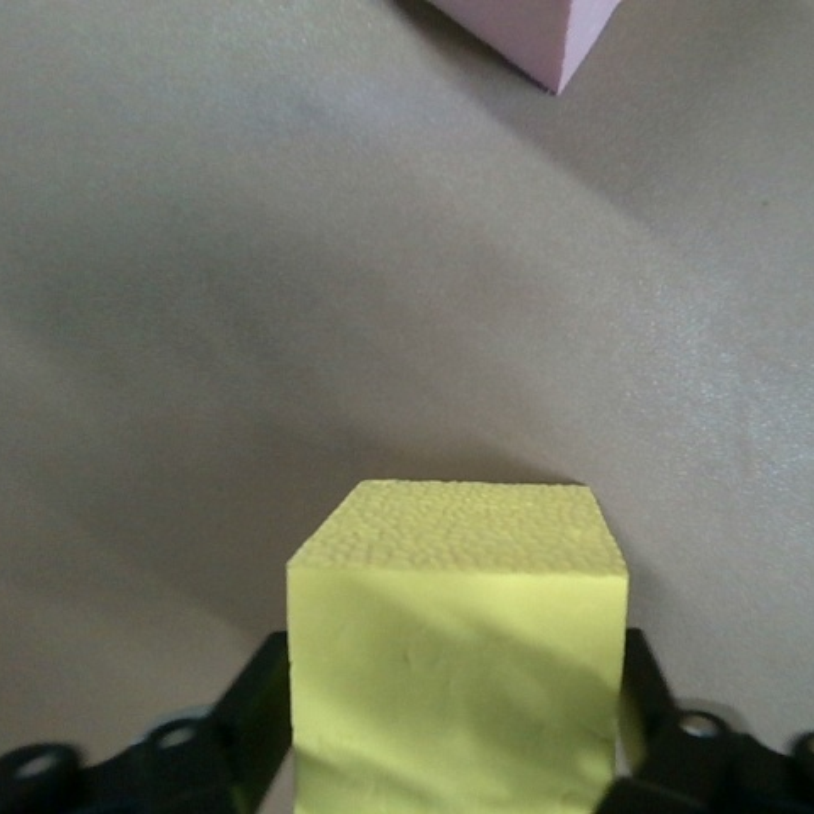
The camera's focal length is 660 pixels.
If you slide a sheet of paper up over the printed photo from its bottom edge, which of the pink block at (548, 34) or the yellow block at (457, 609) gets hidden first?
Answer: the yellow block
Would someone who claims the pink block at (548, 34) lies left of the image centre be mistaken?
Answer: yes
